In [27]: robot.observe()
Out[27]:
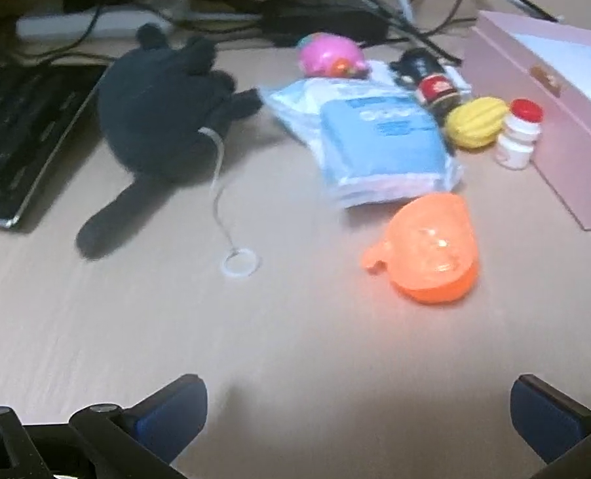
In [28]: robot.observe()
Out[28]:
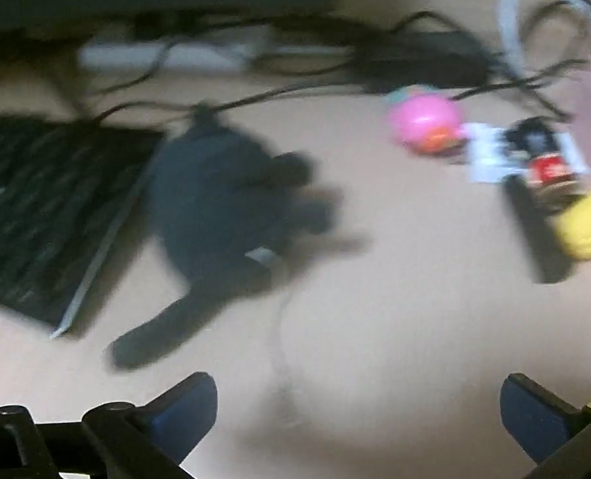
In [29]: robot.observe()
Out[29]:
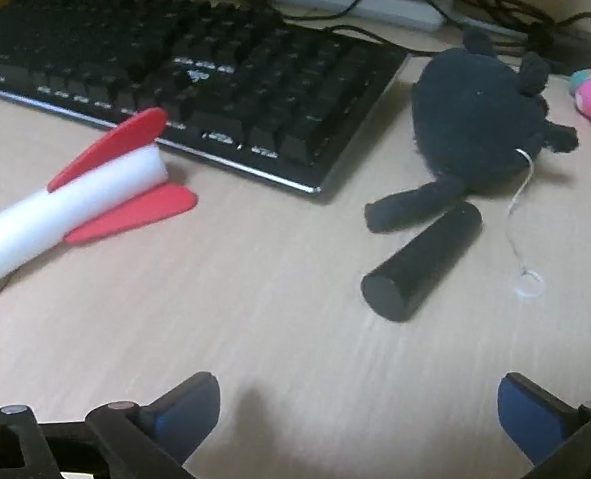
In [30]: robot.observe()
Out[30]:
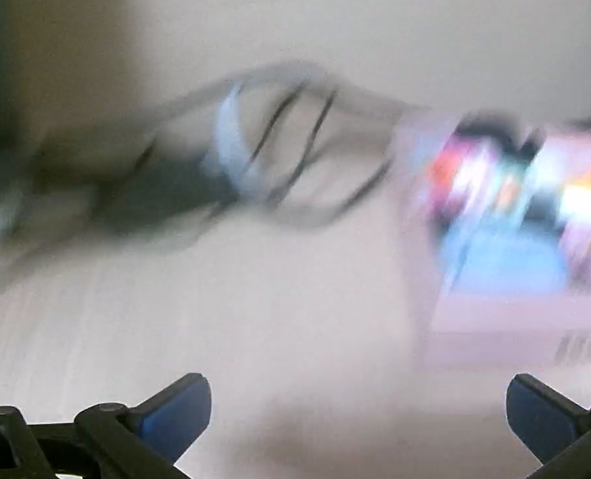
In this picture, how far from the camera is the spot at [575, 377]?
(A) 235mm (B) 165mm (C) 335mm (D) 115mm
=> (A)
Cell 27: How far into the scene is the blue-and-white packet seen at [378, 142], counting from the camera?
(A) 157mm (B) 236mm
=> (B)
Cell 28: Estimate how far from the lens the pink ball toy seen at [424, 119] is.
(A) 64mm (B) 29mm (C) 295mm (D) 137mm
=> (C)
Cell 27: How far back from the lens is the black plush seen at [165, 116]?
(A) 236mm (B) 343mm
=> (A)
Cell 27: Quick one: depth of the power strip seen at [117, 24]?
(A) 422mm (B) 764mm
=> (A)
